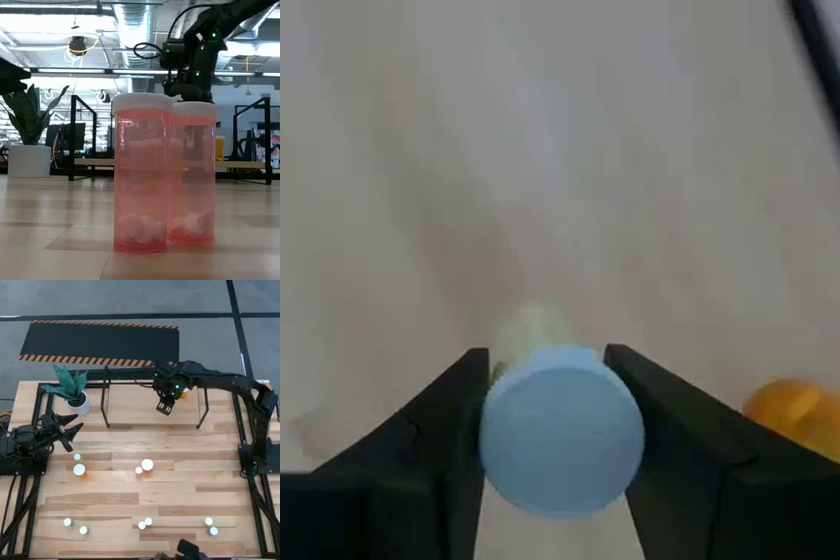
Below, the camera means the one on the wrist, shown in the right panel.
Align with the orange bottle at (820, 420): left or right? right
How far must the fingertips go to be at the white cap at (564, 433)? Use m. approximately 0.031 m
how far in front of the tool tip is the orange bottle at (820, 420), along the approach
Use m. approximately 0.046 m
